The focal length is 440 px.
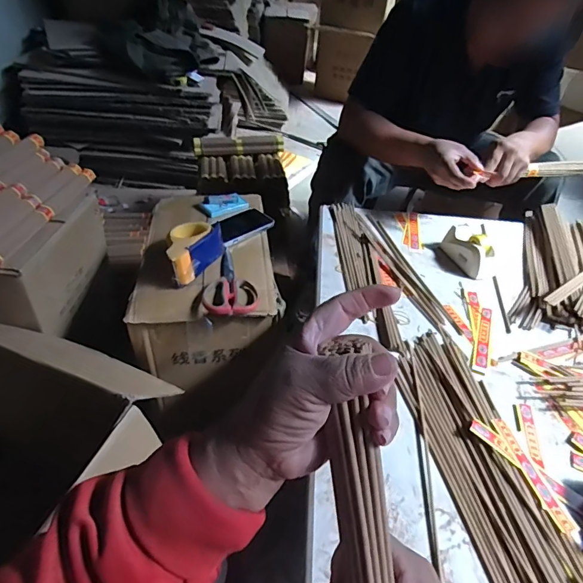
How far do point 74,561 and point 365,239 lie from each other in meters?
0.734

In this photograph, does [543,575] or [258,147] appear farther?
[258,147]

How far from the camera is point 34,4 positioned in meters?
1.716

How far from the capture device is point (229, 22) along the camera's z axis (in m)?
2.105

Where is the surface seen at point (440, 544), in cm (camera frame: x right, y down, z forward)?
(15.6, 26.5, 45.7)

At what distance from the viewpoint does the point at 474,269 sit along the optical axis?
800 mm

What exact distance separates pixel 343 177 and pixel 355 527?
1.003 m

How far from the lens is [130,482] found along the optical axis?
267 millimetres

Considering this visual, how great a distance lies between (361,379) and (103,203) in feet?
5.381

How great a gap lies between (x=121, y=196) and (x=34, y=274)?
3.384ft

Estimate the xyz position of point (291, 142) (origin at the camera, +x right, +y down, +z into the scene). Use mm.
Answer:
(-2, -792, 2315)

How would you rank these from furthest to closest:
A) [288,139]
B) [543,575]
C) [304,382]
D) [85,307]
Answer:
[288,139]
[85,307]
[543,575]
[304,382]

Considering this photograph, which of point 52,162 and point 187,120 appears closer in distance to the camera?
point 52,162

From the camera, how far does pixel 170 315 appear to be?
755mm

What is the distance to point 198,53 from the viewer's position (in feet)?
5.382

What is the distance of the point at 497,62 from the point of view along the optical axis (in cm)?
103.2

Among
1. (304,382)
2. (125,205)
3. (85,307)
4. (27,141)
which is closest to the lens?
(304,382)

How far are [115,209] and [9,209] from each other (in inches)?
35.77

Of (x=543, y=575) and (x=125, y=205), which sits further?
(x=125, y=205)

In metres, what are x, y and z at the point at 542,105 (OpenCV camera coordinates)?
(0.621, -0.460, 1.076)

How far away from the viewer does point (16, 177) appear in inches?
32.64

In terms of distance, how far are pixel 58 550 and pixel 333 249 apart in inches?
26.83

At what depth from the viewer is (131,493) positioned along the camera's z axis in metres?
0.260
